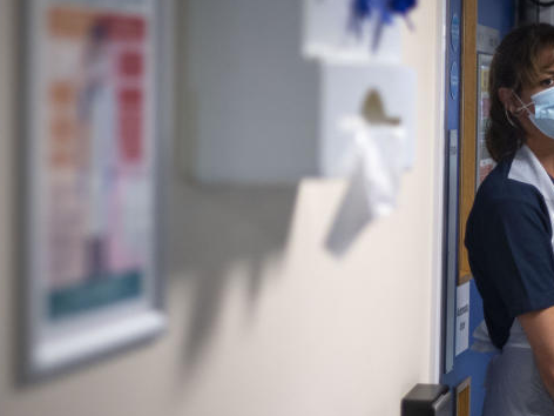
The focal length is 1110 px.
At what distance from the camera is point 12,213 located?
0.79 m

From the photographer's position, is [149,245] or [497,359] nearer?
[149,245]

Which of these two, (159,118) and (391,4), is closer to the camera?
(159,118)

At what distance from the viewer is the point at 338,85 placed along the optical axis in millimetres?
1018

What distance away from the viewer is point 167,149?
3.13 feet

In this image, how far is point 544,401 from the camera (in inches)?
79.0

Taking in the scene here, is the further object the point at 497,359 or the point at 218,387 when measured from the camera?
the point at 497,359

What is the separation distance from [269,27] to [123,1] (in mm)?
173

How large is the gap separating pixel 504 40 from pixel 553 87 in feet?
0.48

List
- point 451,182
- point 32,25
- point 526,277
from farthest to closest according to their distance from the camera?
point 451,182, point 526,277, point 32,25

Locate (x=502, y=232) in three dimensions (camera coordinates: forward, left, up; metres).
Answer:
(1.89, -0.38, -0.04)

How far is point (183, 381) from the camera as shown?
41.7 inches

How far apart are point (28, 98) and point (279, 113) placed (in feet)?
0.92

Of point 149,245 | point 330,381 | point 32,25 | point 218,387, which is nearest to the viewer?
point 32,25

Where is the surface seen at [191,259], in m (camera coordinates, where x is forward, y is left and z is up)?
(1.06, 0.08, -0.05)

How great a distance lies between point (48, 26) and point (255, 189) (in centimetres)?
42

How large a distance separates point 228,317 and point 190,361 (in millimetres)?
84

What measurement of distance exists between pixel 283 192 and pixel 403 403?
2.08 ft

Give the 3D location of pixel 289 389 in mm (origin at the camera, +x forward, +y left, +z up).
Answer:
(1300, -14, -211)

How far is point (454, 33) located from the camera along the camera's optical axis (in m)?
2.43

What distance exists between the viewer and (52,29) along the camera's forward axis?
801 millimetres

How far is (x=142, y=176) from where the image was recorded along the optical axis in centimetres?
92

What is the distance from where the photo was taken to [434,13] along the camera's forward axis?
6.13ft
